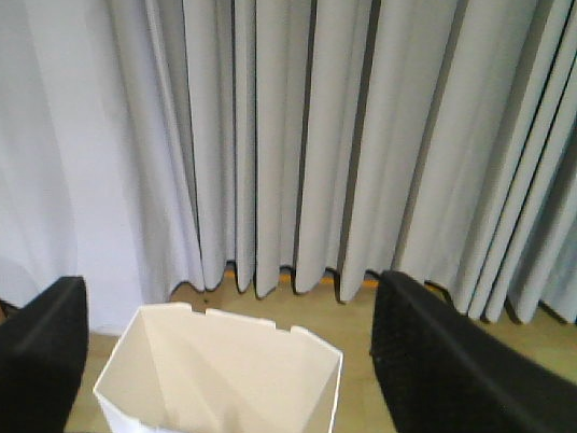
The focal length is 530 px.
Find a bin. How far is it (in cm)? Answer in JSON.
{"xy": [223, 380], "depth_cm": 88.4}
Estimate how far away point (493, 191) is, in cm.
110.7
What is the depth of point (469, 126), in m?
1.04
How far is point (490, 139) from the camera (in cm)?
108.1
